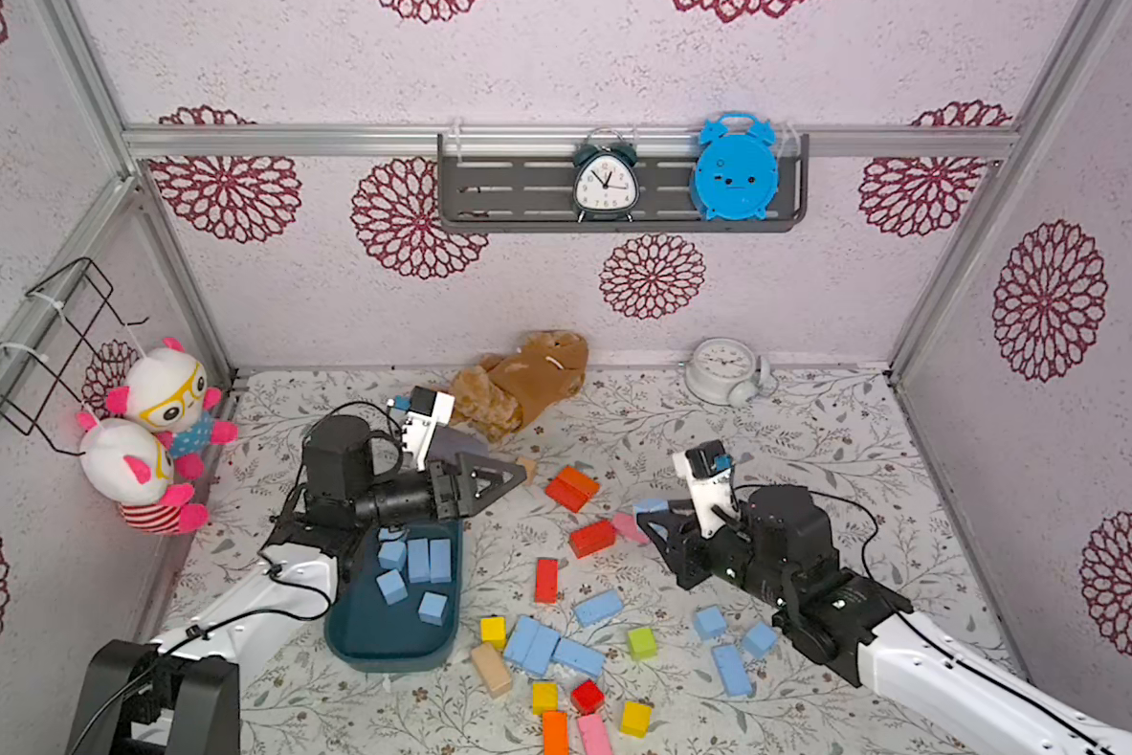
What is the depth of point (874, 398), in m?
1.21
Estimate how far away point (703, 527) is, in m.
0.72
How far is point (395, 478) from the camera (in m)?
0.74
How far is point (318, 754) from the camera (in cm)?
83.9
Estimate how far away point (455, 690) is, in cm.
88.6
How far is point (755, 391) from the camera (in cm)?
117.1
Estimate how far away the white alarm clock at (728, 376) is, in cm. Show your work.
Actual size ≈ 12.3 cm
Endpoints: (704, 400), (753, 351)
Size in pixels = √((753 − 704)² + (400 − 351)²) = 69 px
Focal length ≈ 710 px
Distance from the camera = focal length × actual size / size in pixels = 710 × 12.3 / 69 = 126.6 cm
